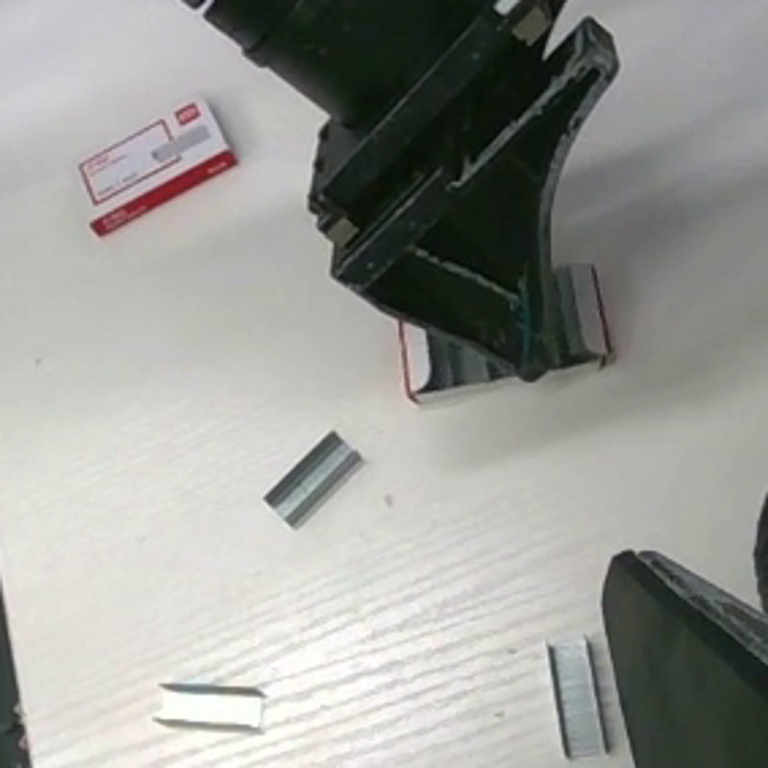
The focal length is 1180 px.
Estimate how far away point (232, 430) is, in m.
0.45
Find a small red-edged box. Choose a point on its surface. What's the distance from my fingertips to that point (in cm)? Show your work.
Where the fingertips would meet: at (294, 572), depth ≈ 15.0 cm
Small red-edged box: at (172, 153), depth ≈ 49.8 cm
Ahead = object depth − fingertip depth = 49.8 − 15.0 = 34.8 cm
Right of the fingertips ≈ -5.5 cm
Down from the fingertips ≈ -13.9 cm
Total distance = √(ahead² + right² + down²) = √(34.8² + (-5.5)² + (-13.9)²) = 37.9 cm
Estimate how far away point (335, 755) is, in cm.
38.3
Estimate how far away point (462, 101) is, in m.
0.32
